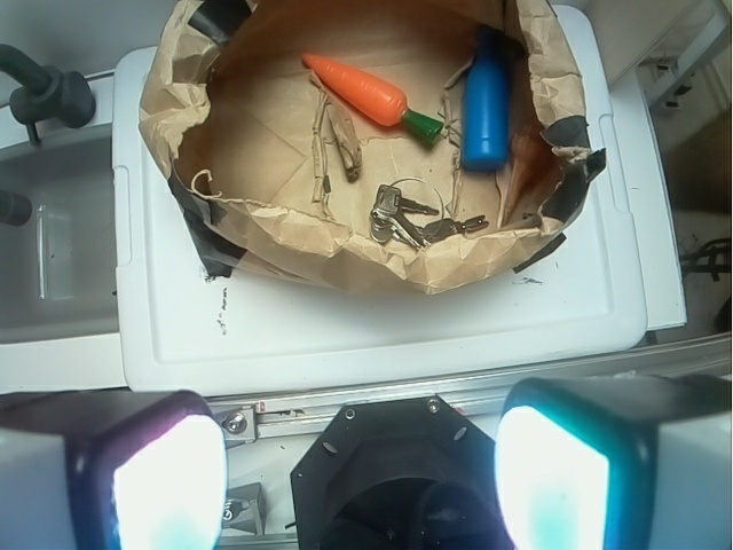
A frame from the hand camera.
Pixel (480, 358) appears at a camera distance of 281 mm.
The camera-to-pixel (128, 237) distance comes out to 298 mm.
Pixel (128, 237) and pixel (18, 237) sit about 129 mm from each other.
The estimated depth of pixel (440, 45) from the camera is 305 mm.
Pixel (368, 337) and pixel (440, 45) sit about 247 mm from each other.
